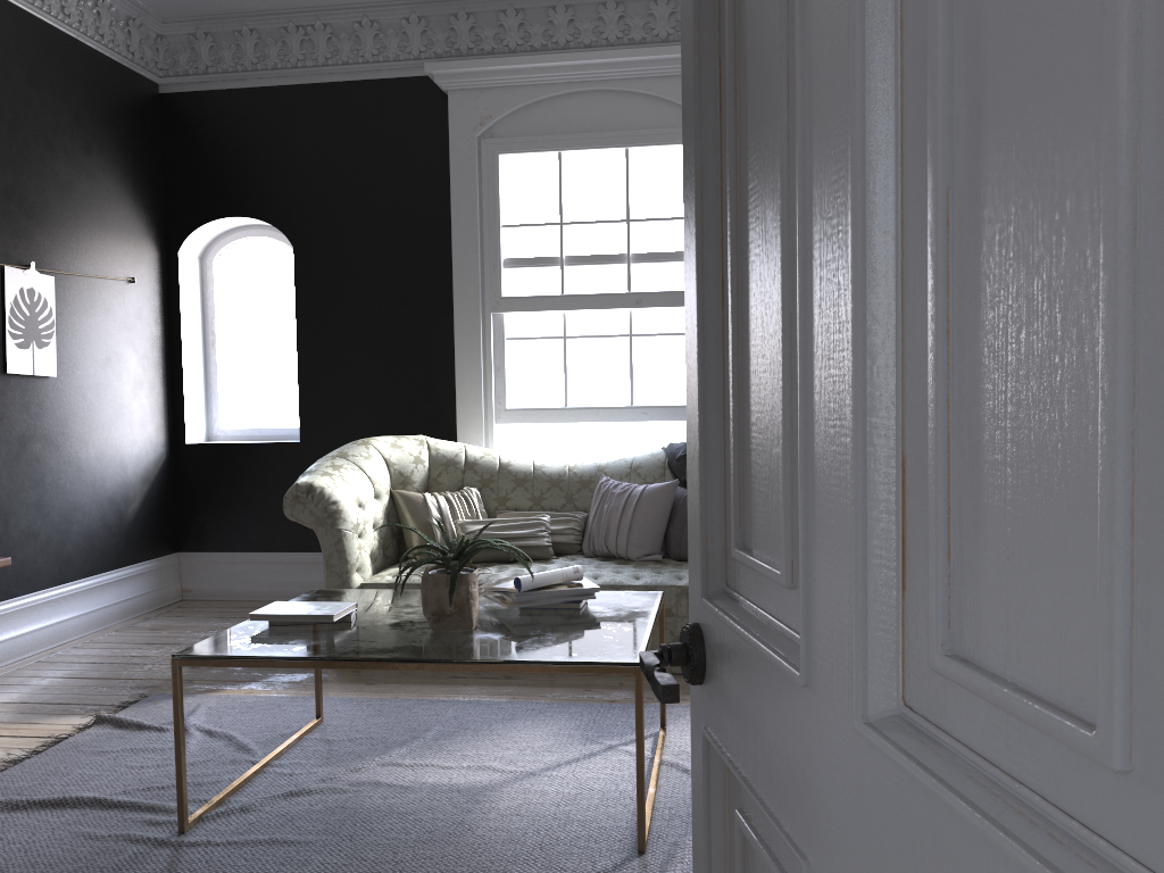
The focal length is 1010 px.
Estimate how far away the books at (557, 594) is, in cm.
373.1
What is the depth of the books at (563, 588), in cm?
372.8
